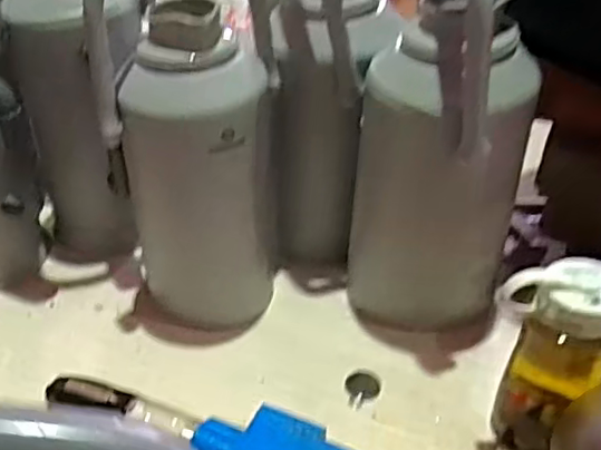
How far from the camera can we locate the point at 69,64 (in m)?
0.761

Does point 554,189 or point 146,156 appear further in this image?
point 554,189

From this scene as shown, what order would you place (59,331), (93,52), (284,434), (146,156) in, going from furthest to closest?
(59,331) → (146,156) → (93,52) → (284,434)

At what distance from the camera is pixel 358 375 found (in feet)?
2.476

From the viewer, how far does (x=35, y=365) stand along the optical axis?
75.6cm

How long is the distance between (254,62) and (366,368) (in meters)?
0.345

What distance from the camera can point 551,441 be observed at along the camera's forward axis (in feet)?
2.143

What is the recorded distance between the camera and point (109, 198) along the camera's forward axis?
2.913 feet

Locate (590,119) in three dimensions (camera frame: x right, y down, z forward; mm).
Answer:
(290, -105, 778)

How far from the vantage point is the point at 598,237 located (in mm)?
816

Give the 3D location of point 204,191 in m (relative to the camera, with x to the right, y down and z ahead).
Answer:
(-0.103, -0.035, 0.734)

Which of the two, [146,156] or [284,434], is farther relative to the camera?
[146,156]

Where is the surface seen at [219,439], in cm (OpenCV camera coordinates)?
(-5.9, 15.4, 49.2)

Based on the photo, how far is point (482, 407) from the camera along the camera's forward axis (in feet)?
2.403

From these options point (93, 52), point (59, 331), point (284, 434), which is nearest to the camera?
point (284, 434)

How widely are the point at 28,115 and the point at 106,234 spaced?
0.606 ft

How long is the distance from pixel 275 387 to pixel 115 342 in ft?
0.652

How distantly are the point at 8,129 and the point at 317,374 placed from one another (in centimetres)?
42.9

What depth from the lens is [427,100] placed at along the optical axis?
665 mm

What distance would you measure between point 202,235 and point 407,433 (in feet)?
0.975

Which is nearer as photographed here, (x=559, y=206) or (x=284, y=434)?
(x=284, y=434)

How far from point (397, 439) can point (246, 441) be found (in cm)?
25.4

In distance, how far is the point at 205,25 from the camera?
650 millimetres
